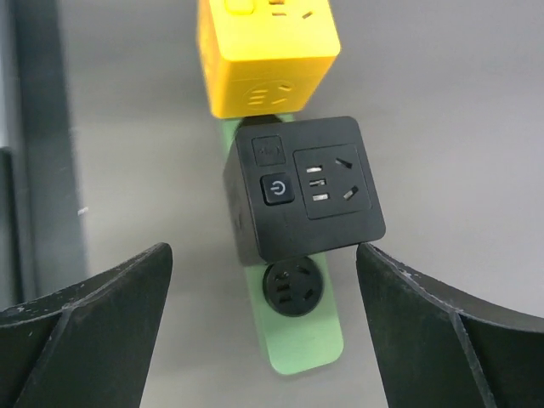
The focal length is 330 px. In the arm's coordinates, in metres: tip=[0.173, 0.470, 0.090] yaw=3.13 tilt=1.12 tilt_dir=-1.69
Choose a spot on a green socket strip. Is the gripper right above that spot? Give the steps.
Green socket strip: pixel (297, 344)
Spot straight below the gripper: (263, 252)
Error right in the picture ≈ 0.035 m
Error up in the picture ≈ -0.050 m
Picture right, in the arm's axes = (cos(yaw), sin(yaw)) = (cos(3.13), sin(3.13)) = (-1.000, 0.012)
Picture up, in the arm's axes = (-sin(yaw), cos(yaw)) = (-0.012, -1.000)
Move = error right × picture right + error up × picture up = 0.035 × (-1.000, 0.012) + (-0.050) × (-0.012, -1.000) = (-0.034, 0.050) m
Target = tip + move = (0.173, 0.470) + (-0.034, 0.050) = (0.139, 0.520) m
Distance to move = √((-0.034)² + 0.050²) = 0.060 m
Lined up (within 0.02 m)? 0.060 ≥ 0.02, so no
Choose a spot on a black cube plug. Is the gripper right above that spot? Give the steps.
Black cube plug: pixel (303, 195)
Spot straight below the gripper: (263, 252)
Error right in the picture ≈ 0.013 m
Error up in the picture ≈ 0.022 m
Picture right, in the arm's axes = (cos(yaw), sin(yaw)) = (cos(3.13), sin(3.13)) = (-1.000, 0.012)
Picture up, in the arm's axes = (-sin(yaw), cos(yaw)) = (-0.012, -1.000)
Move = error right × picture right + error up × picture up = 0.013 × (-1.000, 0.012) + 0.022 × (-0.012, -1.000) = (-0.013, -0.022) m
Target = tip + move = (0.173, 0.470) + (-0.013, -0.022) = (0.160, 0.448) m
Distance to move = √((-0.013)² + (-0.022)²) = 0.026 m
Lined up (within 0.02 m)? 0.026 ≥ 0.02, so no
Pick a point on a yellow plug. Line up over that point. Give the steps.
Yellow plug: pixel (269, 51)
Spot straight below the gripper: (263, 252)
Error right in the picture ≈ -0.002 m
Error up in the picture ≈ 0.090 m
Picture right, in the arm's axes = (cos(yaw), sin(yaw)) = (cos(3.13), sin(3.13)) = (-1.000, 0.012)
Picture up, in the arm's axes = (-sin(yaw), cos(yaw)) = (-0.012, -1.000)
Move = error right × picture right + error up × picture up = -0.002 × (-1.000, 0.012) + 0.090 × (-0.012, -1.000) = (0.001, -0.090) m
Target = tip + move = (0.173, 0.470) + (0.001, -0.090) = (0.174, 0.380) m
Distance to move = √(0.001² + (-0.090)²) = 0.090 m
Lined up to begin with (within 0.02 m)? 0.090 ≥ 0.02, so no
